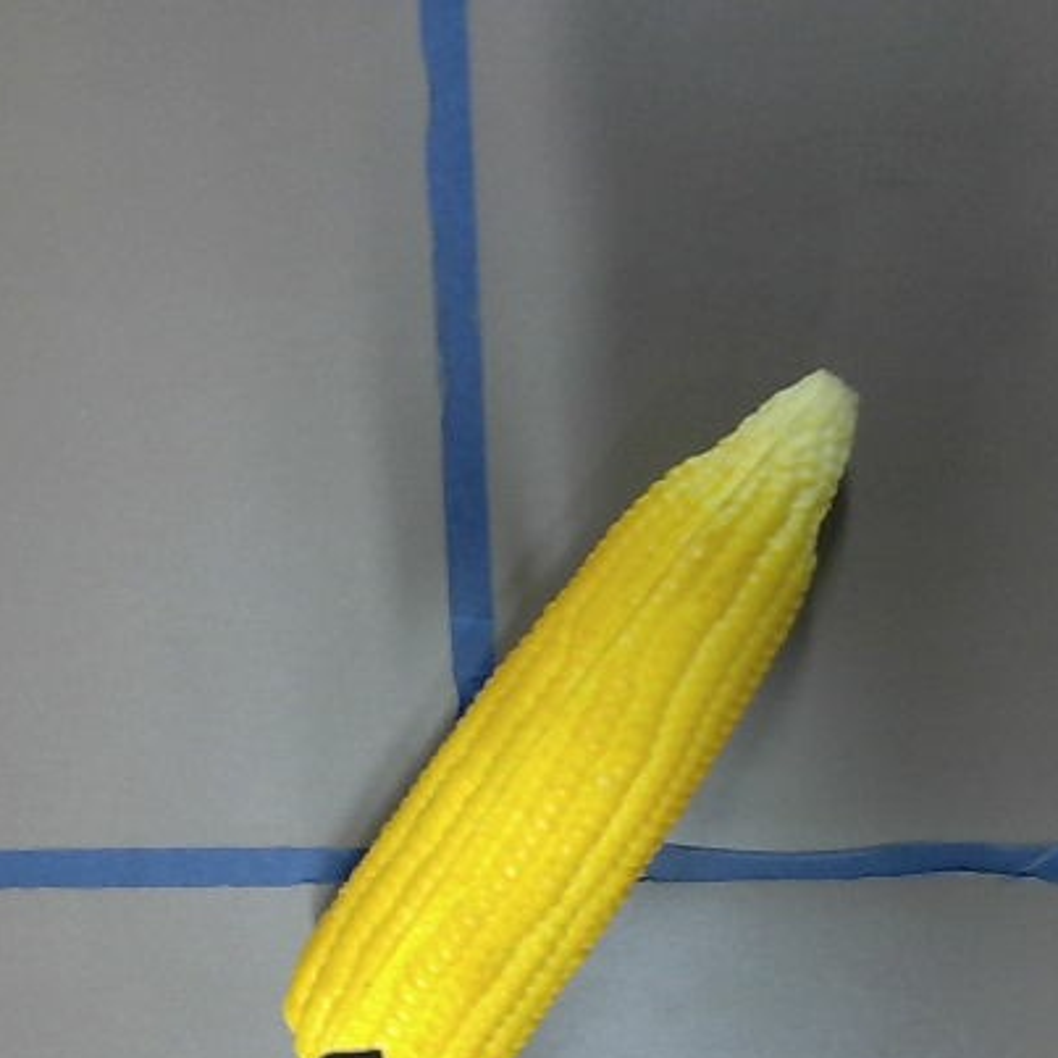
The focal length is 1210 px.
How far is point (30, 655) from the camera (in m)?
0.282
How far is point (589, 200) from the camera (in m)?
0.264
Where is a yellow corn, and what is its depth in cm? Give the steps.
Position in the image: (584, 765)
Opposite edges: (497, 671), (687, 804)
Apparent size = √((687 − 497)² + (804 − 671)²) = 232 px
Actual size ≈ 4.9 cm
Depth = focal length × actual size / apparent size = 1210 × 4.9 / 232 = 25.6 cm
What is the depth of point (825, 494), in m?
0.251
